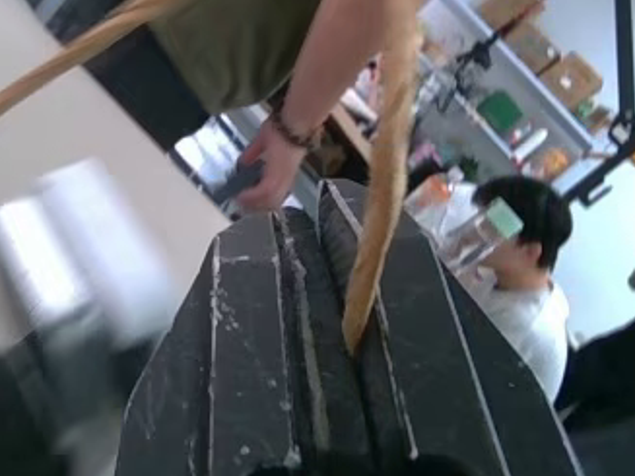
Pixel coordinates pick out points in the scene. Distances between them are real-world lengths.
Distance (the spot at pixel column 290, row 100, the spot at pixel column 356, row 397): 82.7 cm
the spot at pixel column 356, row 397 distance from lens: 6.4 cm
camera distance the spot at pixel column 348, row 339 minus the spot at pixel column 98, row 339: -8.5 cm
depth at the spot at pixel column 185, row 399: 6.3 cm
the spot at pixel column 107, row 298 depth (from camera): 15.4 cm
